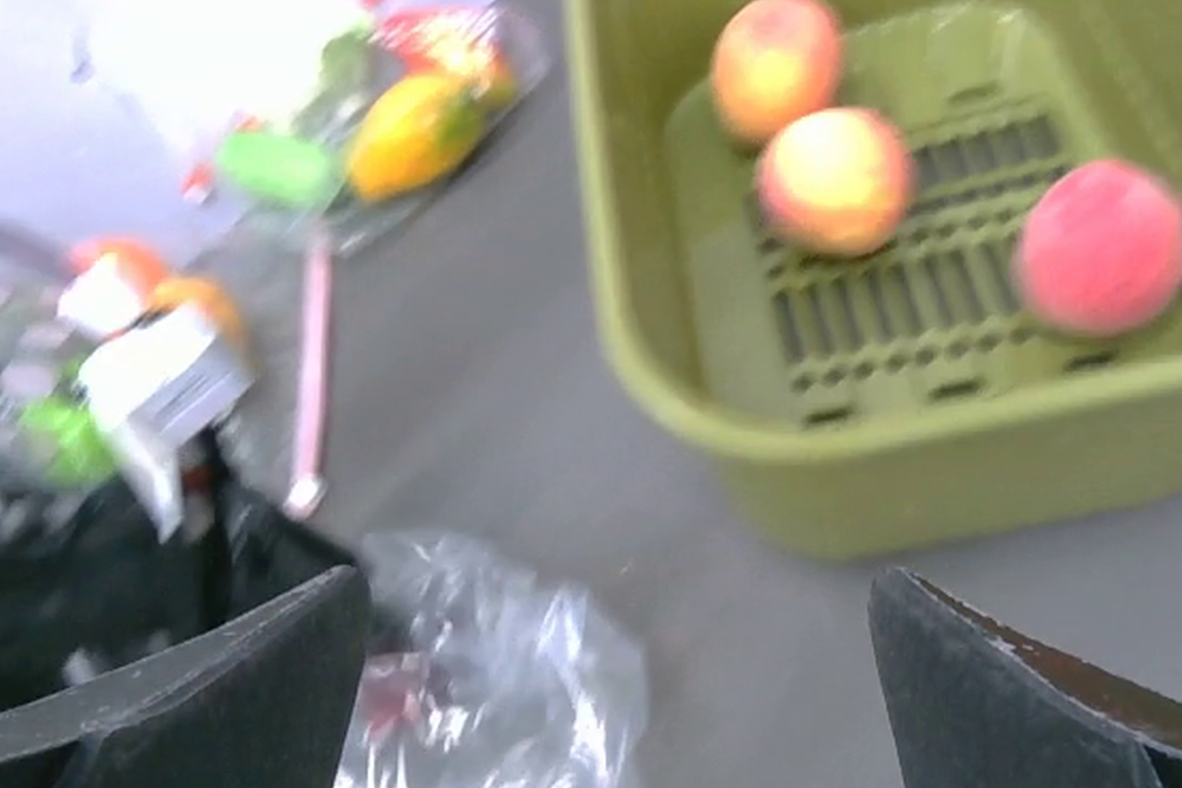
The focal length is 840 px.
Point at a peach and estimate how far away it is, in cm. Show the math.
Position in the image: (779, 52)
Edges: (713, 97), (838, 26)
Apparent span = sqrt((838 - 713)^2 + (97 - 26)^2) = 144 px
Actual span ≈ 7.9 cm
Depth = focal length * actual span / apparent span = 840 * 7.9 / 144 = 46.1 cm
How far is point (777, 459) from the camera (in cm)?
26.2
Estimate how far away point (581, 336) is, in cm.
51.1
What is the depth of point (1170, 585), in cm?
36.9
